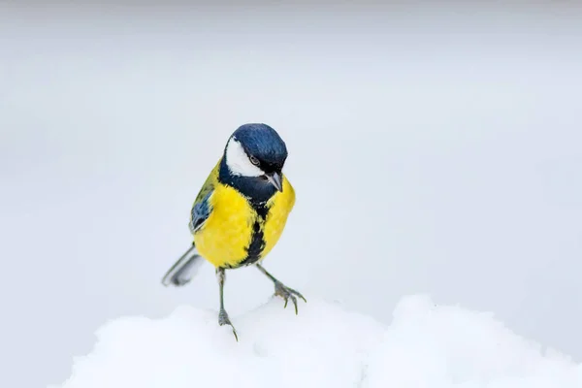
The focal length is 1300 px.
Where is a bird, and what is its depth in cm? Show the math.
Position in the image: (240, 212)
Edge pixels: (218, 323), (267, 125)
Span in pixels = sqrt((267 - 218)**2 + (323 - 125)**2) = 204 px
True span ~ 9.3 cm
Depth = focal length * true span / span in pixels = 1300 * 9.3 / 204 = 59.3 cm
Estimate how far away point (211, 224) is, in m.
0.603
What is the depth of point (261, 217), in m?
0.592
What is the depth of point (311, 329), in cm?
59.1
